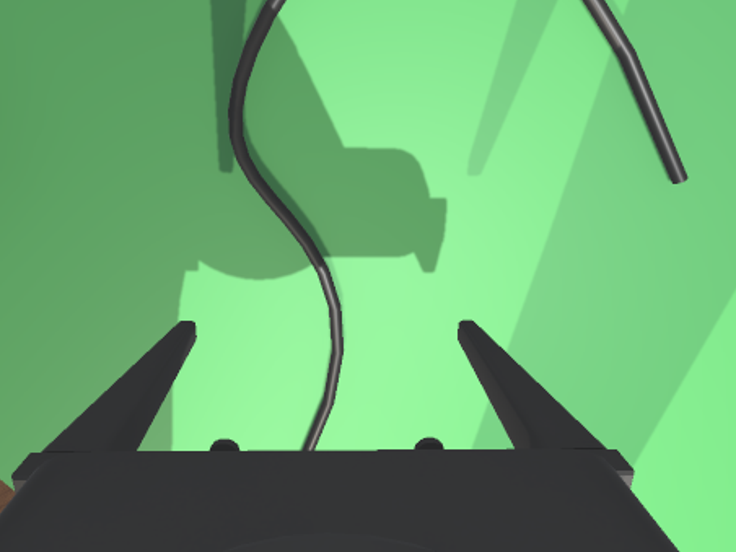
- I'd like the distance from the camera to the surface at (x=593, y=26). Roughly is fine. Tell me briefly.
- Looks like 14 centimeters.
- Say the depth of the surface at (x=401, y=385). Roughly is fine. Tell me briefly.
- Roughly 19 centimeters from the viewpoint.
- I'd like the distance from the camera to the surface at (x=427, y=46). Roughly is fine. Answer in a sentence.
- Its depth is about 14 centimeters.
- Report the depth value at the surface at (x=184, y=15). Roughly is fine. Answer in a sentence.
- I'd estimate 13 centimeters.
- If I drew a straight line from the surface at (x=427, y=46) to the surface at (x=184, y=15), how long would it be? Roughly is fine. Answer in a sentence.
- It's about 8 centimeters.
- Where along the depth axis is the surface at (x=44, y=57), counting from the camera? Roughly is fine. Tell me briefly.
- Approximately 13 centimeters.
